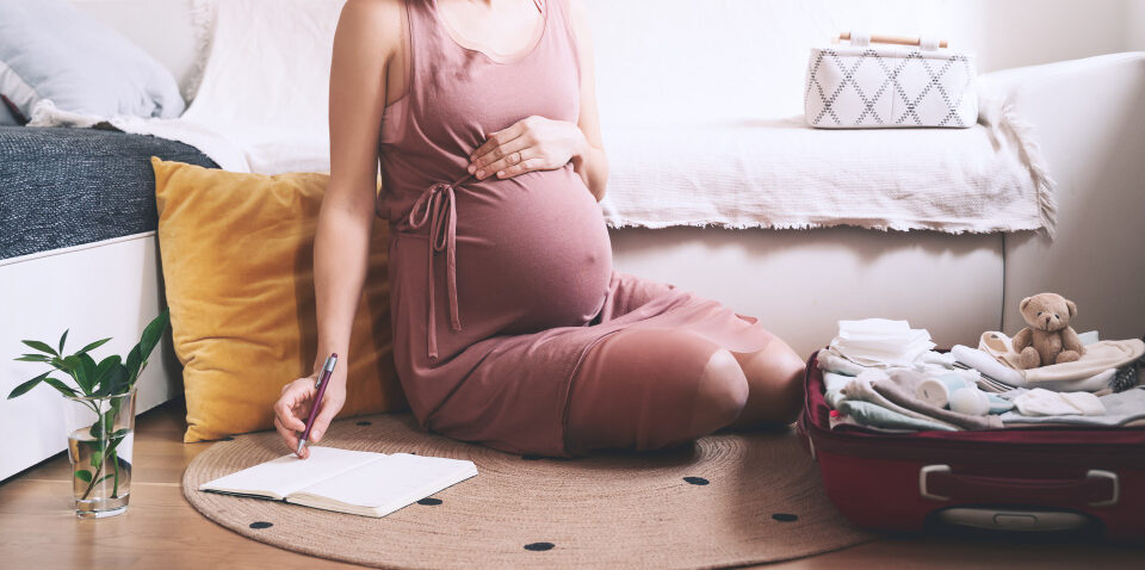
[request] 0.9 meters: is the yellow velvet cushion at pixel <259, 296> wider than that?
[reply] No.
[request] What is the length of the open notebook at pixel <347, 481> at its widest or tallest, whichever is longer (metres)? Number only.
[reply] 0.35
[request] Estimate the true distance between the open notebook at pixel <347, 481> and the dress tie at pixel <439, 241>. Measure in metres. Number only.
[reply] 0.36
[request] Find the real distance, not the image one, between the blank notebook page at pixel <292, 471> and the white blanket at pixel <821, 178>. Measure in metres. Number only.
[reply] 0.96
[request] Is the dress tie at pixel <439, 241> nearer to the camera than the white blanket at pixel <821, 178>, or the other way round?
[reply] dress tie
